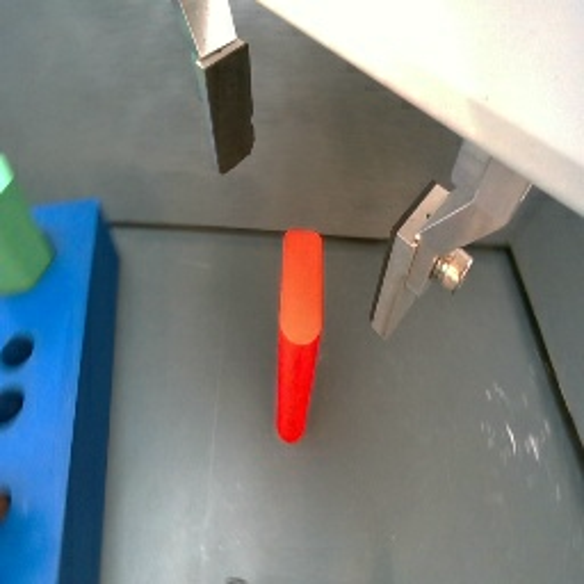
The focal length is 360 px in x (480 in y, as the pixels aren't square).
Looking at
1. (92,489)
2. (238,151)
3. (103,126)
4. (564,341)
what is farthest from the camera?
(103,126)

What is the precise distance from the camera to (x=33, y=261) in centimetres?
22.5

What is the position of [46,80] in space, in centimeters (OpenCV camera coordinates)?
(-20.0, -13.2, 29.5)

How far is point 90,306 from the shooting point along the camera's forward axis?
0.754 feet

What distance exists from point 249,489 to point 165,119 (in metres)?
0.23

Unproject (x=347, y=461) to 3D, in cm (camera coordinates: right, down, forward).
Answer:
(4.2, 8.5, 23.6)

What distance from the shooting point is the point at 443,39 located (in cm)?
6.9

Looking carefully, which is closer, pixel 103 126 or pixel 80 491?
pixel 80 491

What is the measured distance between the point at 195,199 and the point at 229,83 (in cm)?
18.5

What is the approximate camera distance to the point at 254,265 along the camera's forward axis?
1.011ft

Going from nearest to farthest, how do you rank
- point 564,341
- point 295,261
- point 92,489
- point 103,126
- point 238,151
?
point 238,151 < point 295,261 < point 92,489 < point 564,341 < point 103,126

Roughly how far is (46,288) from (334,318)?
0.20 metres

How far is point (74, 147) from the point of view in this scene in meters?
0.30

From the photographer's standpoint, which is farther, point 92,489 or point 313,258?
point 92,489

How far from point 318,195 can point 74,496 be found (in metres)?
0.24

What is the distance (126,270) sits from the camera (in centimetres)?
30.0

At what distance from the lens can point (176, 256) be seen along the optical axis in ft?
1.01

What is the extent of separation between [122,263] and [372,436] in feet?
0.75

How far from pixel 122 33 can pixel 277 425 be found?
26.5cm

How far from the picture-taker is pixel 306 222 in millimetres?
315

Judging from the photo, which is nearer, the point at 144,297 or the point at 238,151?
the point at 238,151

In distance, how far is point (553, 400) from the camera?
0.856 ft

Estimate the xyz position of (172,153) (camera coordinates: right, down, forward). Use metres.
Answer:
(-0.097, -0.089, 0.305)
